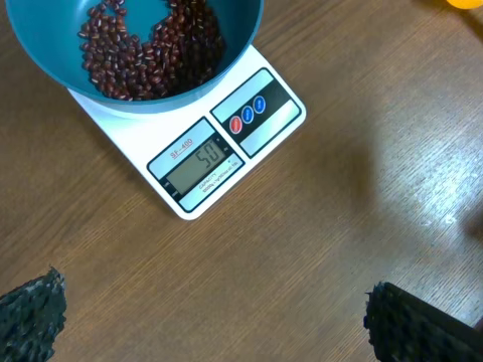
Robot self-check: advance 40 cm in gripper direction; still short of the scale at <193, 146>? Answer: No.
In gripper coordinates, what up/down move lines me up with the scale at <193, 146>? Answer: Down 2.6 cm.
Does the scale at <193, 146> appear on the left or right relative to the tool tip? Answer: Left.
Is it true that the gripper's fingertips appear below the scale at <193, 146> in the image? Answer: Yes.
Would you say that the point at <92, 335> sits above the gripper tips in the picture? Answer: No.
